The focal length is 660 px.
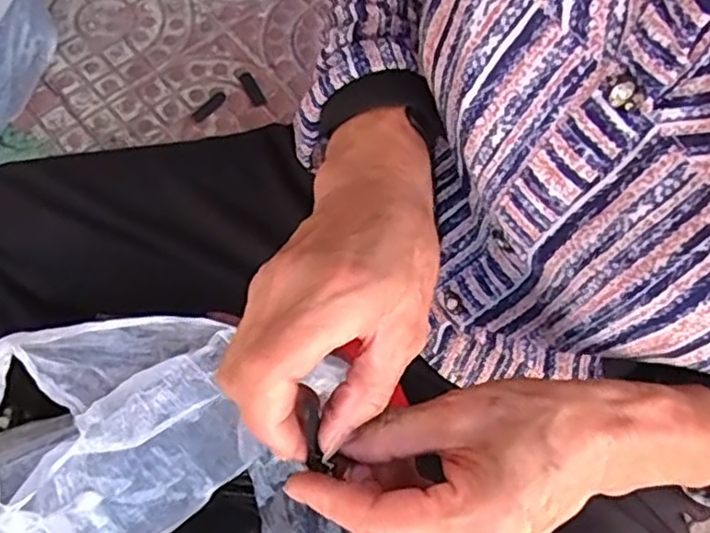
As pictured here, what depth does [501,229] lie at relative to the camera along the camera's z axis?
0.935 feet

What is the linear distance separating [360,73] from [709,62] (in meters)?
0.156

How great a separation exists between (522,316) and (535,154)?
106 mm

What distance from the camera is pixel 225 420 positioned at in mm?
446

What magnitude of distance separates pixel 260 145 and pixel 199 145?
0.053 m

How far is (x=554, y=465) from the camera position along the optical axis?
0.785ft

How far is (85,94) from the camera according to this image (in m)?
0.933

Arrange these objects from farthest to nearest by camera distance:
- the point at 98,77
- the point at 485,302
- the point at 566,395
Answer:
the point at 98,77 > the point at 485,302 > the point at 566,395

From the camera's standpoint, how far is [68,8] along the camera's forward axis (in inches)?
39.57

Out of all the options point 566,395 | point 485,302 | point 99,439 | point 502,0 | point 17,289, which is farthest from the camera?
point 17,289

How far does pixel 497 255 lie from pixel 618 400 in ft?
0.313

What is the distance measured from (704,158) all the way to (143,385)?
13.76 inches

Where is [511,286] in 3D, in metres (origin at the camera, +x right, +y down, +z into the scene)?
(0.078, 0.010, 0.332)

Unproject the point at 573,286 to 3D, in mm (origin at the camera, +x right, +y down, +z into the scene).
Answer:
(86, 8, 260)

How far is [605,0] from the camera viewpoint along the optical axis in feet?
0.704

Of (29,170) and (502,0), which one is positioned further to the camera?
(29,170)

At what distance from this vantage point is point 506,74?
0.797ft

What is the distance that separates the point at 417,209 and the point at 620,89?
0.290ft

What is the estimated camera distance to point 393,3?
1.097 feet

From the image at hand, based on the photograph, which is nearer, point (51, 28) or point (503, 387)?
point (503, 387)

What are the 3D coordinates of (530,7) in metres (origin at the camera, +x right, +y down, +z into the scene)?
(0.059, -0.087, 0.224)

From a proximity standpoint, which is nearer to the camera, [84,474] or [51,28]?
[84,474]

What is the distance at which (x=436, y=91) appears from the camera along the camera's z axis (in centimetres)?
28.5
